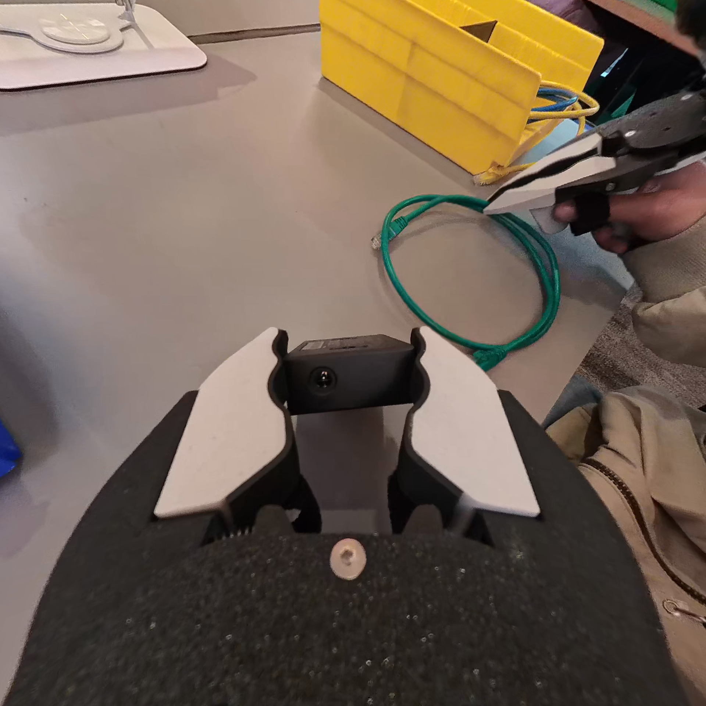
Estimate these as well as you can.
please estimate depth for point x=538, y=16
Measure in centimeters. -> 37.3 centimeters.
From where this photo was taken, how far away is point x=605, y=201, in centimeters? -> 25.0 centimeters.
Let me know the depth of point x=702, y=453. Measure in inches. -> 10.0 inches.
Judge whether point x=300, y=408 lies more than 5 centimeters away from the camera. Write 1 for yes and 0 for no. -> 1
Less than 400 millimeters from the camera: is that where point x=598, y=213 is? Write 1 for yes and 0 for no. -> 1
